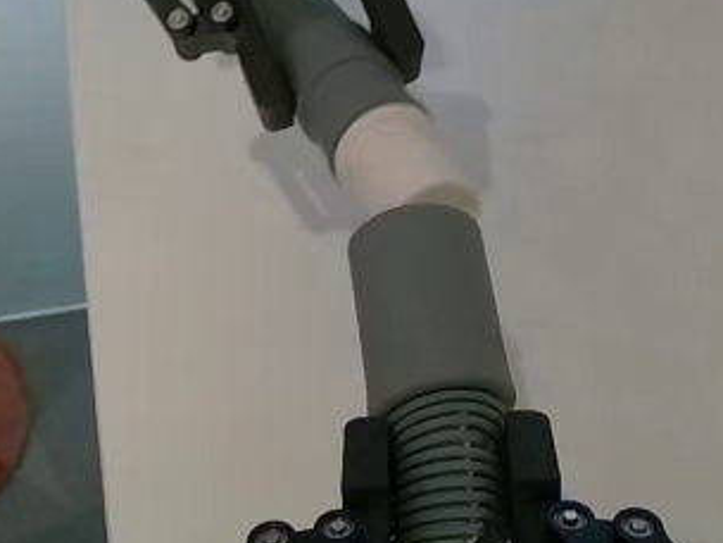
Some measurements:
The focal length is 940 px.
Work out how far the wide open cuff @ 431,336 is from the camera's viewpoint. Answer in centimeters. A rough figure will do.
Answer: 17 cm
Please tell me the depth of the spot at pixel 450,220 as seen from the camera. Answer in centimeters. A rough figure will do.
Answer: 19 cm
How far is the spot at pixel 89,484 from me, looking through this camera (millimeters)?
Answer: 1121 mm
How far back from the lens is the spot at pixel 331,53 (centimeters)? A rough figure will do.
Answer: 24 cm
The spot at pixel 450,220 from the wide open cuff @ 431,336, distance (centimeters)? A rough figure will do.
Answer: 3 cm
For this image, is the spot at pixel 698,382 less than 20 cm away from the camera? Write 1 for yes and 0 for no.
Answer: 0
